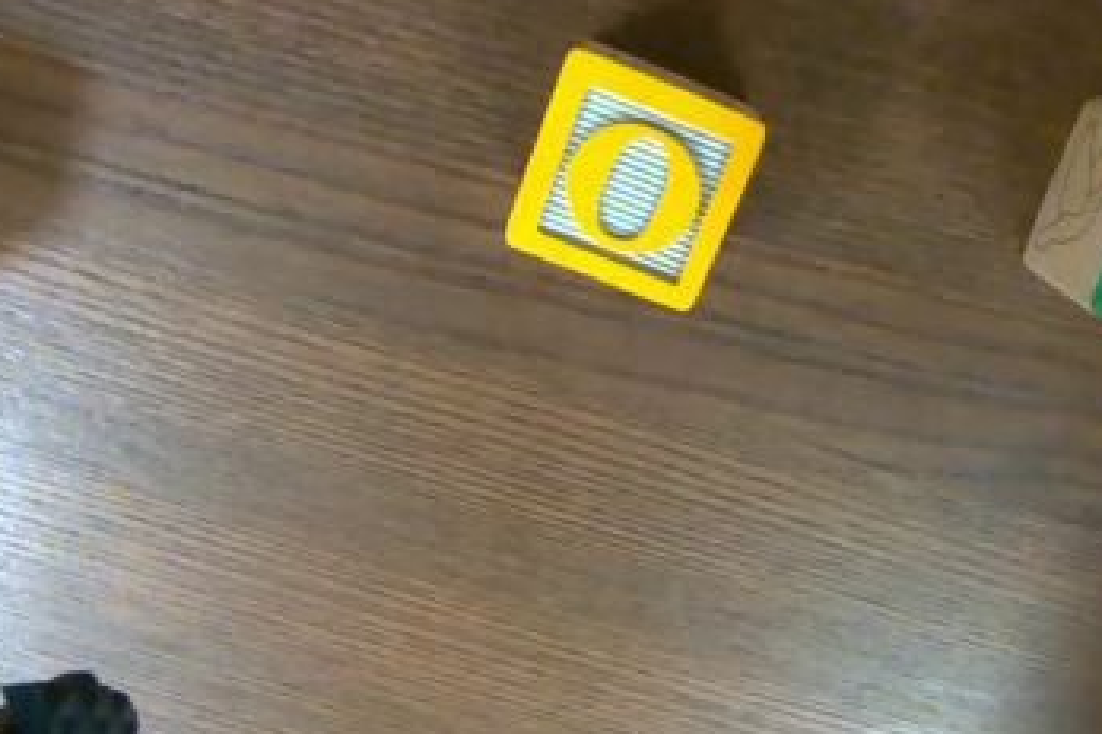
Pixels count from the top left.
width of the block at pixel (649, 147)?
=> approx. 3.0 cm
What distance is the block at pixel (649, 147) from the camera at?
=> approx. 14.7 cm
